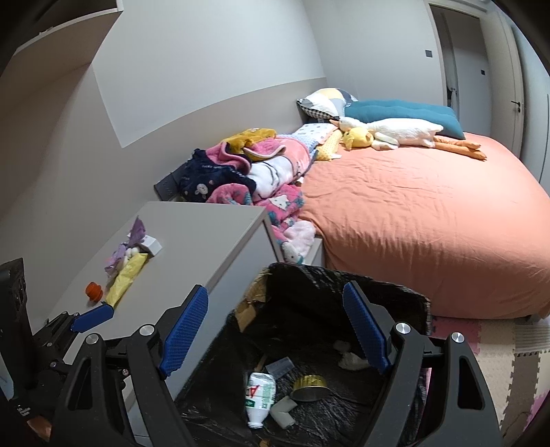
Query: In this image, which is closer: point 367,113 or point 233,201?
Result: Point 233,201.
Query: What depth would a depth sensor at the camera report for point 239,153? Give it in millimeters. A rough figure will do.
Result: 768 millimeters.
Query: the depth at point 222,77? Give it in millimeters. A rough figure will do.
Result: 818 millimeters.
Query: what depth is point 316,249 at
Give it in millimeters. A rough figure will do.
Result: 733 millimeters.
